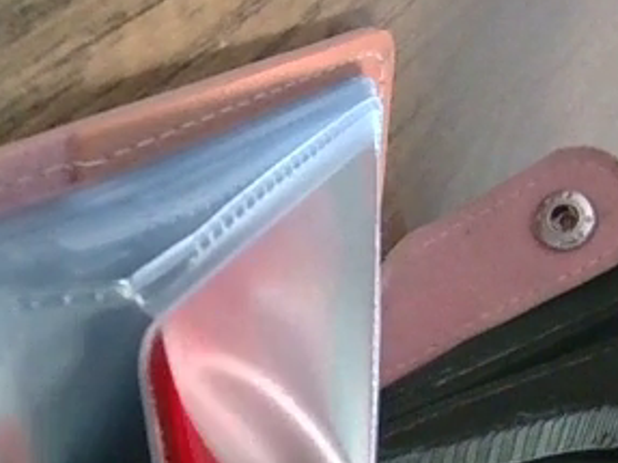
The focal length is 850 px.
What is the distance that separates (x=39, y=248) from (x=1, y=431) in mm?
13

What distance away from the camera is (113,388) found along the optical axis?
66 mm

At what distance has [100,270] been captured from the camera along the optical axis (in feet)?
0.205

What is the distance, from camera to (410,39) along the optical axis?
0.125m

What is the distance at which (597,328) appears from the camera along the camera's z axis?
13.2 cm

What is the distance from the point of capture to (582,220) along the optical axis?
128mm

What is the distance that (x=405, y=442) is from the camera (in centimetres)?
12.7

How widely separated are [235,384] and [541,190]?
0.222ft

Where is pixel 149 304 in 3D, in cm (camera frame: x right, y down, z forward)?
(-1.2, 0.6, 6.5)

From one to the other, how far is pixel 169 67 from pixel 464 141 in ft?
0.298

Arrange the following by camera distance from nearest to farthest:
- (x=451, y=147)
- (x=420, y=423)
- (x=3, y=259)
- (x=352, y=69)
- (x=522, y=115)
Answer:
1. (x=3, y=259)
2. (x=352, y=69)
3. (x=420, y=423)
4. (x=451, y=147)
5. (x=522, y=115)

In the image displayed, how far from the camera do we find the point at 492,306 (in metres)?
0.132

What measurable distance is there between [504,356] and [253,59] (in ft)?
0.216

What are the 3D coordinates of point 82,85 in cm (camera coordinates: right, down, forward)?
(-1.8, -1.2, 6.8)

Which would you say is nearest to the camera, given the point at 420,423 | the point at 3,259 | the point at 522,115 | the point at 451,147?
the point at 3,259

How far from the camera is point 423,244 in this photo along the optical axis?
0.440 feet

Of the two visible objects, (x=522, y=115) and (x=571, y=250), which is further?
(x=522, y=115)

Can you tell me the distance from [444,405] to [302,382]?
4.3 centimetres

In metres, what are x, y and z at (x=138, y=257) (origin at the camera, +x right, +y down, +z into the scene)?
(-0.013, 0.002, 0.065)

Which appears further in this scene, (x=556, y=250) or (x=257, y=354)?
(x=556, y=250)

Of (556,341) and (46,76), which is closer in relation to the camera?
(46,76)

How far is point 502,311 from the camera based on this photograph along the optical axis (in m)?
0.131

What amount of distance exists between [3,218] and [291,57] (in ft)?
0.139
